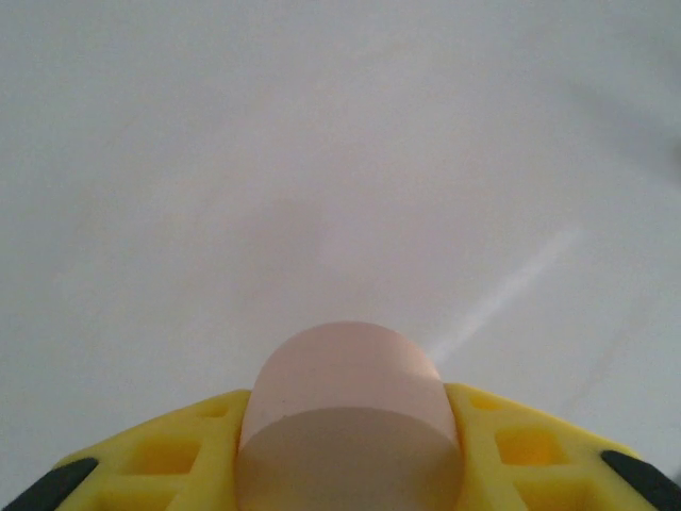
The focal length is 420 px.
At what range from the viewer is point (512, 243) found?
0.637ft

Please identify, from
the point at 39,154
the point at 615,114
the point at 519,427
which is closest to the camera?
the point at 519,427

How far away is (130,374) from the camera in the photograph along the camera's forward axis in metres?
0.178

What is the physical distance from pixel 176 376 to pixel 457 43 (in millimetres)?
191

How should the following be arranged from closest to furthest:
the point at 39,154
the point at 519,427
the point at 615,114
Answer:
1. the point at 519,427
2. the point at 39,154
3. the point at 615,114

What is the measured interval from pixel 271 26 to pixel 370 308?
12.8cm

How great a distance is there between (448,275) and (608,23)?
138 mm

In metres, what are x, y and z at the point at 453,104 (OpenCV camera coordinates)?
(0.050, -0.066, 0.186)

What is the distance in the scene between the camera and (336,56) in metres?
0.179

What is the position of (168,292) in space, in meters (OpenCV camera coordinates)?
(-0.073, 0.017, 0.177)

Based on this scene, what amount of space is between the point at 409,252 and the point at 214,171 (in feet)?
0.300

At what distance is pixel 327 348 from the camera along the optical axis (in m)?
0.074

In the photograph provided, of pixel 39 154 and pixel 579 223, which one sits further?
pixel 579 223

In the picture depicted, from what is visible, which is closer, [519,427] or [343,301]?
[519,427]

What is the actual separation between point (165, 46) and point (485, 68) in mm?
138

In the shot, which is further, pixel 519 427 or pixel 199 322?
pixel 199 322

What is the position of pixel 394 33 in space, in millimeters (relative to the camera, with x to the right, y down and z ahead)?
(23, -96, 181)

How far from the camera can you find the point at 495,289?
0.195 meters

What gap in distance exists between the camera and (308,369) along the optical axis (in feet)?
0.231

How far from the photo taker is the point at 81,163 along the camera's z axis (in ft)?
0.556

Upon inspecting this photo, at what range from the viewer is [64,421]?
0.576 ft

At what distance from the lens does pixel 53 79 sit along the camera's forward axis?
166mm

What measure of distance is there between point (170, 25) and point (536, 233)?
184 mm
